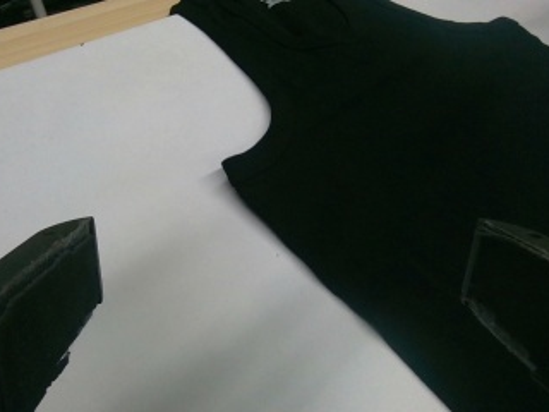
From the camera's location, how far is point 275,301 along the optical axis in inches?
7.89

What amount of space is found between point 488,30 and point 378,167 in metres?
0.249

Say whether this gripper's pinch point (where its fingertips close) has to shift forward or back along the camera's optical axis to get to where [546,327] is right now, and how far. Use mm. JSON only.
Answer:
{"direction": "back", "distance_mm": 40}

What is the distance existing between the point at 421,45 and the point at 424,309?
268 millimetres

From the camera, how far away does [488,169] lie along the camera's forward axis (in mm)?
276

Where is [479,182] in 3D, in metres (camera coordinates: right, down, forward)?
(0.142, -0.016, 0.268)

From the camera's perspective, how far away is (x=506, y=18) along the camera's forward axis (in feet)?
1.352

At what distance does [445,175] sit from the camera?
0.875 feet

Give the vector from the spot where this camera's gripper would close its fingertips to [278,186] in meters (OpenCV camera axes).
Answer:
(0.001, -0.020, 0.126)

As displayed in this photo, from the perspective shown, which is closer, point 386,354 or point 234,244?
point 386,354

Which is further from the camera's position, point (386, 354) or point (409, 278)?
point (409, 278)

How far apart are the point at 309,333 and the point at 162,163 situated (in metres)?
0.141

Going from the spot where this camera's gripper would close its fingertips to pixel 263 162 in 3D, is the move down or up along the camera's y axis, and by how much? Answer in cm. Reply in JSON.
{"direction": "up", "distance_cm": 3.7}

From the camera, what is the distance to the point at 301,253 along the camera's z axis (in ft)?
0.714

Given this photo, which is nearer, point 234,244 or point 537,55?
point 234,244

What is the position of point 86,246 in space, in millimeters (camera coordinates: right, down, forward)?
(-42, 9, 80)

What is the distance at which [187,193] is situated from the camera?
0.766 feet

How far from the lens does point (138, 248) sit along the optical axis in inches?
8.15

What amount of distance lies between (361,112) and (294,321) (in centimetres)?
17.5

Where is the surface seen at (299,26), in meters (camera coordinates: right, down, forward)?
(0.023, -0.172, 0.359)

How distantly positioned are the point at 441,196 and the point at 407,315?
0.092 metres

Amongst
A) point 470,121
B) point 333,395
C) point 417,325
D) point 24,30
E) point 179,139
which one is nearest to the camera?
point 333,395

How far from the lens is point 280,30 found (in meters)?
0.350

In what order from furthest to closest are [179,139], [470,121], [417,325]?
[470,121] > [179,139] > [417,325]

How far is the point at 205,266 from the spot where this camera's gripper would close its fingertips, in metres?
0.104

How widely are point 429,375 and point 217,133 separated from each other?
7.74 inches

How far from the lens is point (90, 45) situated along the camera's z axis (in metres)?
0.307
